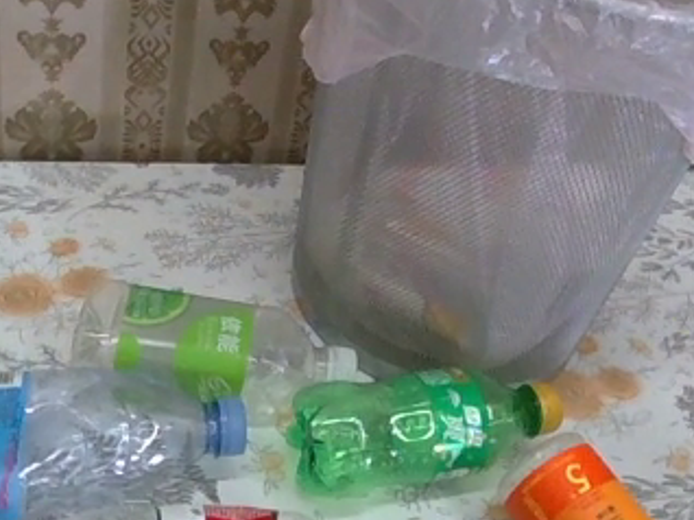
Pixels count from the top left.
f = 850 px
Do you know how wide the pale green label at (x=195, y=337) is? Answer in a sentence. Answer: It's about 0.068 m across.
Tell me how far it is between the pale green label at (x=195, y=337) and the green bottle at (x=417, y=429). Answer in a sentence. Answer: They're about 0.131 m apart.
Determine whether the green bottle at (x=417, y=429) is narrower than 0.1 m. Yes or no? Answer: yes
